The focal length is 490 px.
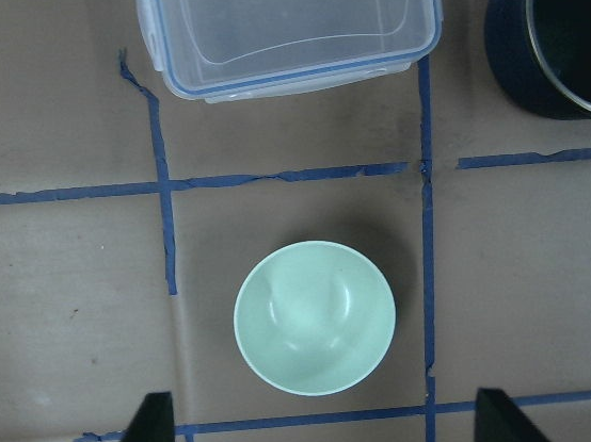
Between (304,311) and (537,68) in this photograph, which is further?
(304,311)

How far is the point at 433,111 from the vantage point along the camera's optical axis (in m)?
0.44

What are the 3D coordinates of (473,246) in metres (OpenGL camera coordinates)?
(0.165, -0.024, -0.462)

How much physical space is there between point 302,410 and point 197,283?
16.2 cm

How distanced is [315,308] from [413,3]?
273 millimetres

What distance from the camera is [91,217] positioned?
44.3cm

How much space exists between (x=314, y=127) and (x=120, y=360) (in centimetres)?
28.5

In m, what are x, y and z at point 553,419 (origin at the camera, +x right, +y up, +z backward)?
(0.257, -0.198, -0.494)

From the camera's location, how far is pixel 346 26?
1.386 ft

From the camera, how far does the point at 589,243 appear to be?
18.32 inches

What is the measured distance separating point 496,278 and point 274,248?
0.21 m

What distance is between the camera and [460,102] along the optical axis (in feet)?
1.44

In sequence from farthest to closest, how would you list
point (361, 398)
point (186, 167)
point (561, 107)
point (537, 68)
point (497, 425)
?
point (361, 398) > point (186, 167) > point (561, 107) > point (537, 68) > point (497, 425)

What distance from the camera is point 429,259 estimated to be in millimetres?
462

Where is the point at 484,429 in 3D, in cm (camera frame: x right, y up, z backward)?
(5.3, -5.9, -13.9)

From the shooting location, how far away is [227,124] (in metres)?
0.43

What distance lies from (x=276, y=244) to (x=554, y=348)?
0.947 feet

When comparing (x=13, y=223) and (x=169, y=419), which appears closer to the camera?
(x=169, y=419)

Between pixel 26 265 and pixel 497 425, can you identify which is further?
pixel 26 265

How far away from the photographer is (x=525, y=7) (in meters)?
0.34

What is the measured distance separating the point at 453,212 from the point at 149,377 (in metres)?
0.33

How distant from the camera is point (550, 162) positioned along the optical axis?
45.2cm

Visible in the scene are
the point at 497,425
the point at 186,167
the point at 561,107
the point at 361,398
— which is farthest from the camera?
the point at 361,398
